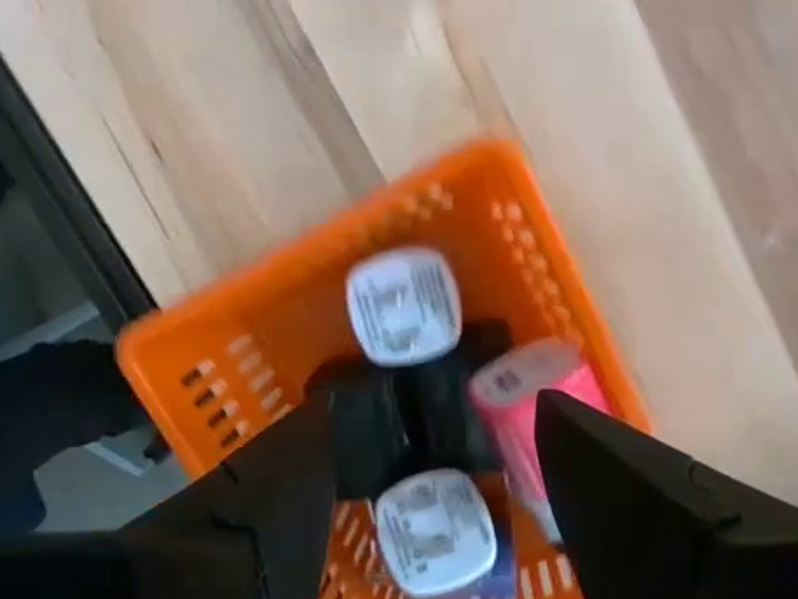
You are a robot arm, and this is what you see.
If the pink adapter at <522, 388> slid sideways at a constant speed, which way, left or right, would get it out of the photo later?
left

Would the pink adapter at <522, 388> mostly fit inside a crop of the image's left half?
no

